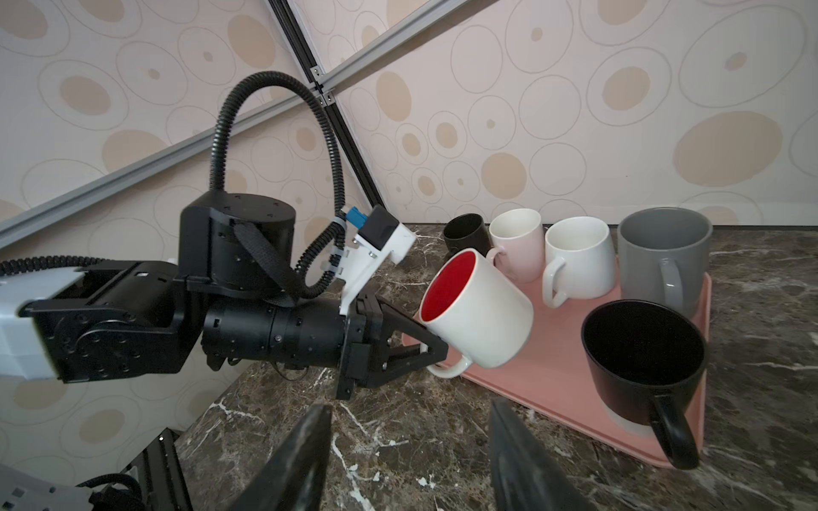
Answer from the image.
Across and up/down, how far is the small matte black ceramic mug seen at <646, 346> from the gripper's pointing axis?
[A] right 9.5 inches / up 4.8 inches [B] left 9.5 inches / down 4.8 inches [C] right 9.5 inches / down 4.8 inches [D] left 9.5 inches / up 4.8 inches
[C]
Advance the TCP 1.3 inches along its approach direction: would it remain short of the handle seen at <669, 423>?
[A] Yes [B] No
[A]
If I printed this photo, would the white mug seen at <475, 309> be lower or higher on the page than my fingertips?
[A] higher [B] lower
[A]
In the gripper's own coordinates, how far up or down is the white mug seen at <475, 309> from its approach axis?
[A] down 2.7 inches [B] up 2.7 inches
[A]
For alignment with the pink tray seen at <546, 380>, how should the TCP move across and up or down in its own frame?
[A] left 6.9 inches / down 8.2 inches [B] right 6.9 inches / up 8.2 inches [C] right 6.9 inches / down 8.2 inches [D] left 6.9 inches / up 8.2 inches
[C]
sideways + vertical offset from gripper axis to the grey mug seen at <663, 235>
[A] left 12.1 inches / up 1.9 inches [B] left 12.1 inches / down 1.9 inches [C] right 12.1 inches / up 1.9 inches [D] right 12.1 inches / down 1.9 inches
[D]
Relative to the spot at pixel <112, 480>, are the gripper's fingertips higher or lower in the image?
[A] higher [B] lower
[A]
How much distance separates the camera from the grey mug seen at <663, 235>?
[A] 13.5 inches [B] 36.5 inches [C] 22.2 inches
[A]
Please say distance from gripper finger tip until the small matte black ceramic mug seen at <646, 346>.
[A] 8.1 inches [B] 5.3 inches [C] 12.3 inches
[C]
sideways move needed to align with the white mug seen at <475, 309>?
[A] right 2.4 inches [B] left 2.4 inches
[A]
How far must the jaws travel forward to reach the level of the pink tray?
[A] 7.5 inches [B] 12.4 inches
[A]
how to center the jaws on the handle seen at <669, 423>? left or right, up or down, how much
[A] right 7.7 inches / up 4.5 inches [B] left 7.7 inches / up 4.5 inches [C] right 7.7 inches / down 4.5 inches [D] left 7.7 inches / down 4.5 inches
[C]
